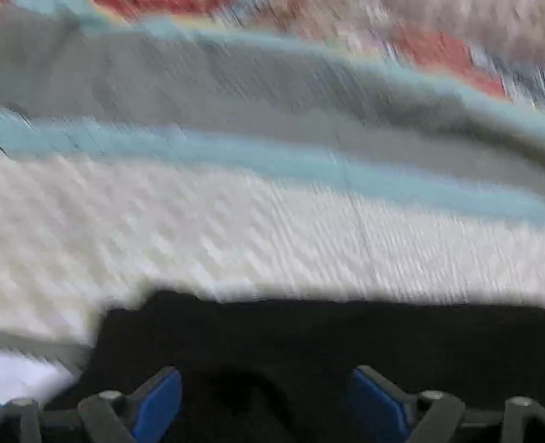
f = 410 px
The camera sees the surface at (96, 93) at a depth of 22.7 inches.
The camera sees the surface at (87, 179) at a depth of 16.2 inches.
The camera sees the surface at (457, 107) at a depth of 25.4 inches.
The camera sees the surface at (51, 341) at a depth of 9.1 inches.
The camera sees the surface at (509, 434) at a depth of 2.7 inches.
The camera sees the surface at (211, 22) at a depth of 28.3 inches.
